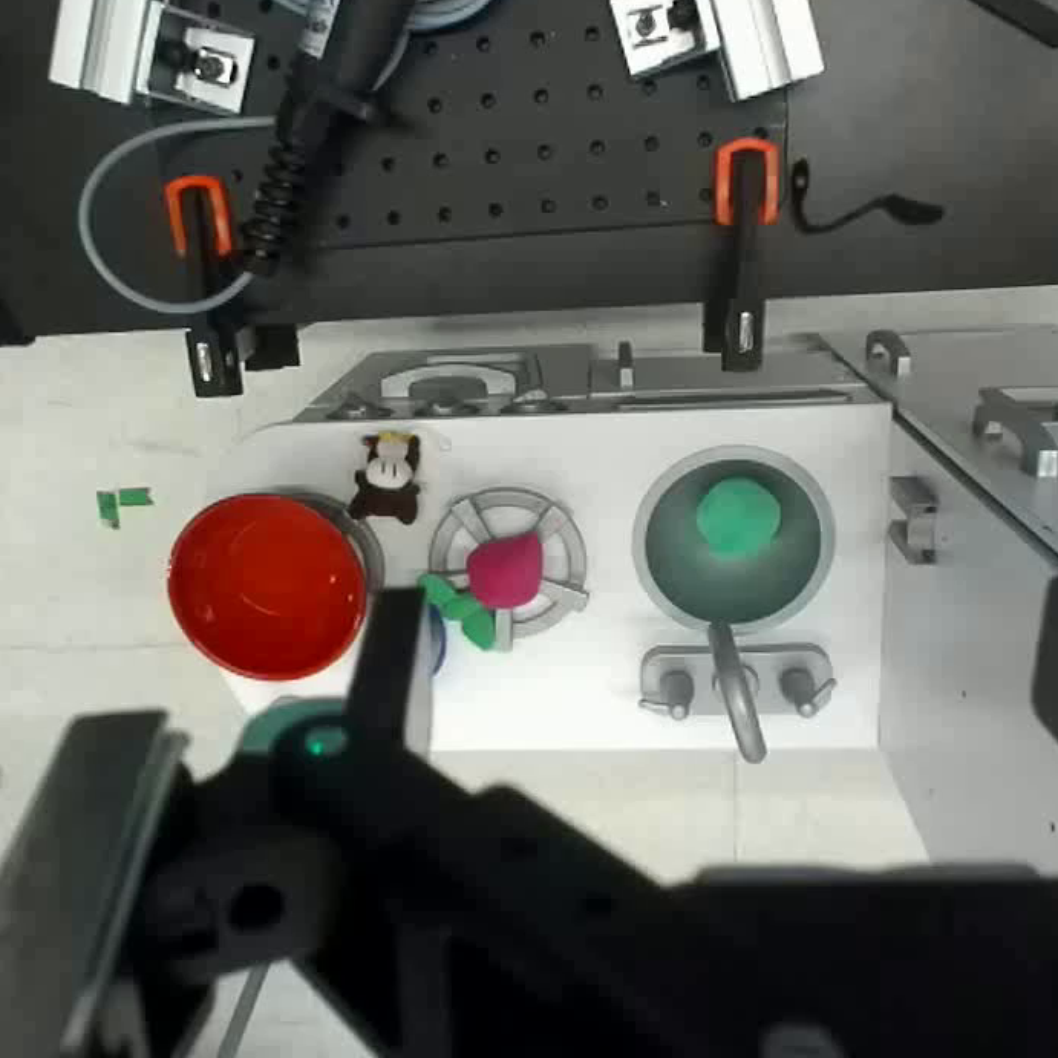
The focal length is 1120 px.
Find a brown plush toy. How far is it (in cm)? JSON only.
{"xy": [385, 481], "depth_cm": 89.7}
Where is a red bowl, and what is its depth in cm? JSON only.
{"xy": [268, 577], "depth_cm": 93.9}
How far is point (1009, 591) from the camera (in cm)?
63.2
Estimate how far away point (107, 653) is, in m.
1.553
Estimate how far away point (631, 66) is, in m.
0.634
